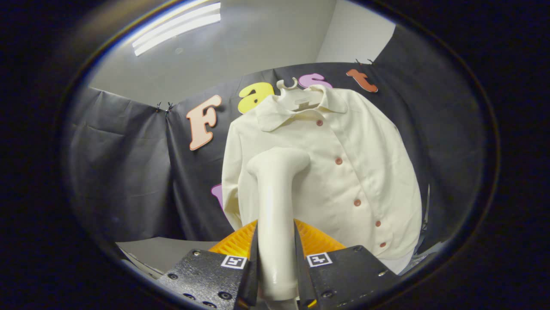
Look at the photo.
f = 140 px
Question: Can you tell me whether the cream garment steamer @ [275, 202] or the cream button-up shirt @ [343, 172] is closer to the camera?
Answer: the cream garment steamer

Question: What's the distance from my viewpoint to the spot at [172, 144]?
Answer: 67.7 cm

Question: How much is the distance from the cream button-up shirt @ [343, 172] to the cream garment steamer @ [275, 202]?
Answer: 17.8 cm

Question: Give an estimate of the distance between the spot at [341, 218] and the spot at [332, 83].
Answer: 86.0 cm

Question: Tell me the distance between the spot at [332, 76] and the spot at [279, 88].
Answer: 63.8 cm

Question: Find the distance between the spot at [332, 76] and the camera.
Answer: 72.7 cm

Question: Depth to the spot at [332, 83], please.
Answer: 70.5 cm

